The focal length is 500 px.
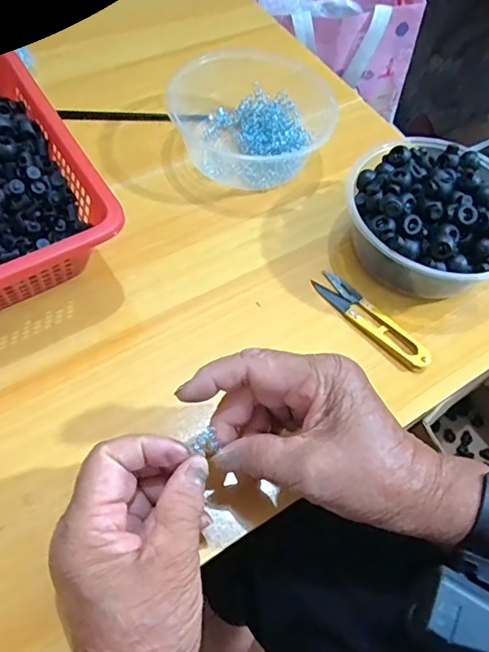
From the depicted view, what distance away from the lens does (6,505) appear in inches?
11.74

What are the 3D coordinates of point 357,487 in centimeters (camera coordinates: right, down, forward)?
(5.4, 7.8, 24.1)

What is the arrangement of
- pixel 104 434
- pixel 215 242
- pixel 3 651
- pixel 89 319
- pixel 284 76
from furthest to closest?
pixel 284 76, pixel 215 242, pixel 89 319, pixel 104 434, pixel 3 651

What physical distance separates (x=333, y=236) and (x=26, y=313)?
25.1 cm

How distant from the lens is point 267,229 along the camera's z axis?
1.390ft

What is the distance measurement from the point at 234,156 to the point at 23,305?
0.23 meters

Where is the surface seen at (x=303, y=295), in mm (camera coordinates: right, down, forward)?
(47, -24, 394)

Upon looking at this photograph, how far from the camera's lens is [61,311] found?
1.208 ft

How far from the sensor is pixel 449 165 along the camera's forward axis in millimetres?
401

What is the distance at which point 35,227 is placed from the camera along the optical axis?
0.35m

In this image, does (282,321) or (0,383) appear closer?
(0,383)

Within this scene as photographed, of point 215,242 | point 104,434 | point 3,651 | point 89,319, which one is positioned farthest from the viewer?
point 215,242

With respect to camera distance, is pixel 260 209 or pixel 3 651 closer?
pixel 3 651

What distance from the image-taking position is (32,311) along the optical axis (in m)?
0.37

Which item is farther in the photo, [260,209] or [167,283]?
[260,209]

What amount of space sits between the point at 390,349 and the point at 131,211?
9.46 inches

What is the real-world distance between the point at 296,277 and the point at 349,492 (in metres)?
0.20

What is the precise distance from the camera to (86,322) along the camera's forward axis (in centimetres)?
36.6

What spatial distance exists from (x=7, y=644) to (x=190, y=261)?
0.27 meters

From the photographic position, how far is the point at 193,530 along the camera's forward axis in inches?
9.60

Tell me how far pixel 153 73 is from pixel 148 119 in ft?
0.28

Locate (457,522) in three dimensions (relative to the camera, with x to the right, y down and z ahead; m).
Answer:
(0.103, 0.095, 0.241)

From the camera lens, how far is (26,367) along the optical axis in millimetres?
347
